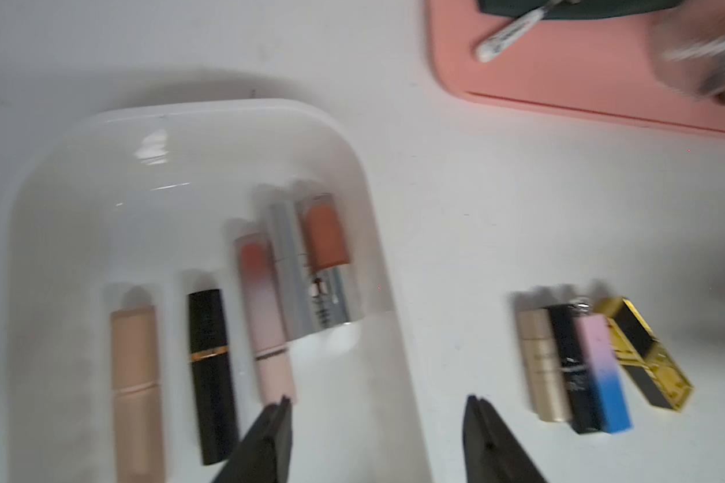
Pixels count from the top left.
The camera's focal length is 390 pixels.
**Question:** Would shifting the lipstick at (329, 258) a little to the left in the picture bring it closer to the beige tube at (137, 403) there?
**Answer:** Yes.

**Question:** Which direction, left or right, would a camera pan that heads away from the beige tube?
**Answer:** Right.

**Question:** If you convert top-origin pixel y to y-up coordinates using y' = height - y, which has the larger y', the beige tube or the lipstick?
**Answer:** The lipstick.

